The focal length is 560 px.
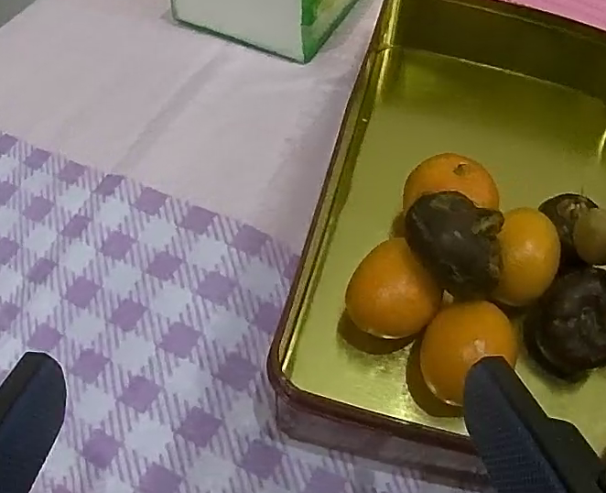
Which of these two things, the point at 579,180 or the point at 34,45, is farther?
the point at 34,45

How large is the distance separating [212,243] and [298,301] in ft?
0.219

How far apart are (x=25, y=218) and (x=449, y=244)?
0.194 m

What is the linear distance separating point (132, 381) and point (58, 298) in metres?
0.053

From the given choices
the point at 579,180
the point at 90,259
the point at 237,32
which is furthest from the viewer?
the point at 237,32

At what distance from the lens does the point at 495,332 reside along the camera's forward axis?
19.5 centimetres

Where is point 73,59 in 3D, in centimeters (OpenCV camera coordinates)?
(-14.2, -11.5, 31.5)

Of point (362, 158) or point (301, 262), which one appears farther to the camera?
point (362, 158)

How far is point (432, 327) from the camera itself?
0.662 ft

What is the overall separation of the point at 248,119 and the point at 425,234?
0.133 meters

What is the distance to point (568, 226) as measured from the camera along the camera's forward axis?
0.232m

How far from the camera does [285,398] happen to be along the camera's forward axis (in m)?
0.168

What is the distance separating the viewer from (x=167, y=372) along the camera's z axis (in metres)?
0.210

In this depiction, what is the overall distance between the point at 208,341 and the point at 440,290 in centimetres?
9.2

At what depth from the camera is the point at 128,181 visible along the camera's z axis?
0.261 metres

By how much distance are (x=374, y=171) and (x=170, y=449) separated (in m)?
0.157

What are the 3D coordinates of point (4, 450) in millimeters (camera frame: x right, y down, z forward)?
(-49, 35, 80)

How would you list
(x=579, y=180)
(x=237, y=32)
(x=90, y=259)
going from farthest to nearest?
(x=237, y=32) > (x=579, y=180) > (x=90, y=259)

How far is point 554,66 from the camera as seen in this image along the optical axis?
0.301 meters

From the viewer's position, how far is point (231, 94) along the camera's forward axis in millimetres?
298

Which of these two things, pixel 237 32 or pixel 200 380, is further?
pixel 237 32

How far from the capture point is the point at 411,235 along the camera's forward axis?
0.198 metres

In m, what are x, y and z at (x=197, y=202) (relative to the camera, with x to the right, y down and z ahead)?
(-0.048, -0.020, 0.255)
